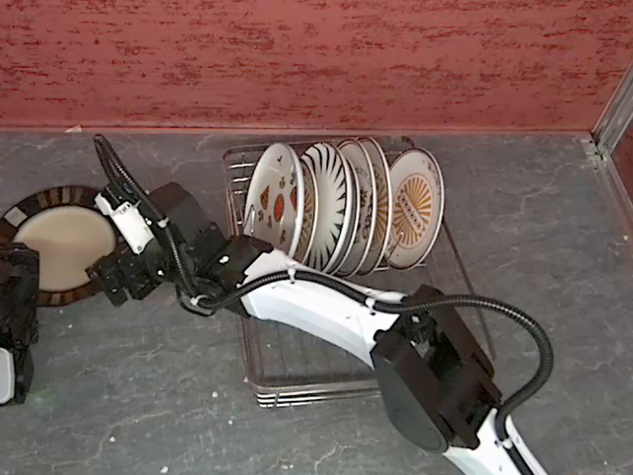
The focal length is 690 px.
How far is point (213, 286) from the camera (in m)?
0.746
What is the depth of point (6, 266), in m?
0.801
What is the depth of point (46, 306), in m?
0.994
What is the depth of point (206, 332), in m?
0.994
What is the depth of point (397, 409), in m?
0.628
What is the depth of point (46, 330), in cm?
99.1
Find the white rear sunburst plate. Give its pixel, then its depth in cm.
(418, 196), 101.1 cm
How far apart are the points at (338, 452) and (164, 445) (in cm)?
22.4
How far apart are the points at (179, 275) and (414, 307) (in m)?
0.261
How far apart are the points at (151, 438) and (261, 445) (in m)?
0.142
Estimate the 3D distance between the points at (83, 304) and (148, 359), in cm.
13.8
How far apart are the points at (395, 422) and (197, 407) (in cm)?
34.5
